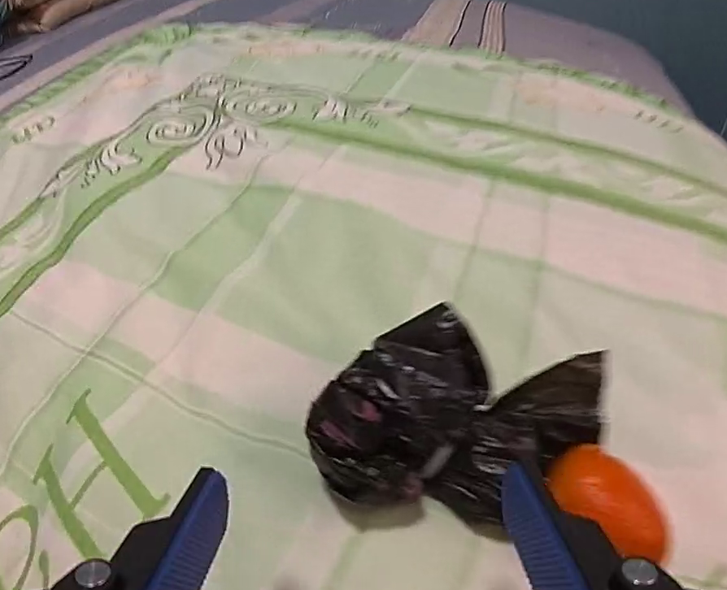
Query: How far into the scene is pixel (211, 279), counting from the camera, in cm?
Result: 28.1 cm.
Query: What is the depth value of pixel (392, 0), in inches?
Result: 45.3 in.
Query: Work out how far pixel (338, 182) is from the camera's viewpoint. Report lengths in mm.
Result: 356 mm.
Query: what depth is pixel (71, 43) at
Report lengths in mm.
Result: 930 mm.
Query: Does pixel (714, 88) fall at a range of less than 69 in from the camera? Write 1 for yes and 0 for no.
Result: 1
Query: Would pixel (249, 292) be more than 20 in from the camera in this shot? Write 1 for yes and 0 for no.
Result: 0
